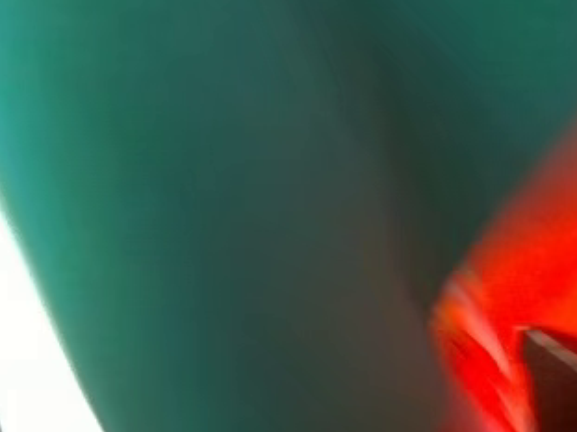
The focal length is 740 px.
Measured from the camera, the surface at (104, 330) is 6.5 cm away.
The surface at (188, 93) appears at a camera distance of 6.7 cm.
In camera coordinates, the surface at (84, 165) has a depth of 6.5 cm.
The segment joining the surface at (104, 330) and the surface at (84, 165) has a length of 1.4 cm.
The surface at (182, 171) sits 6.7 cm from the camera.
Seen from the camera, the surface at (245, 119) lies at a depth of 7.0 cm.
The surface at (130, 13) is at a depth of 6.7 cm.
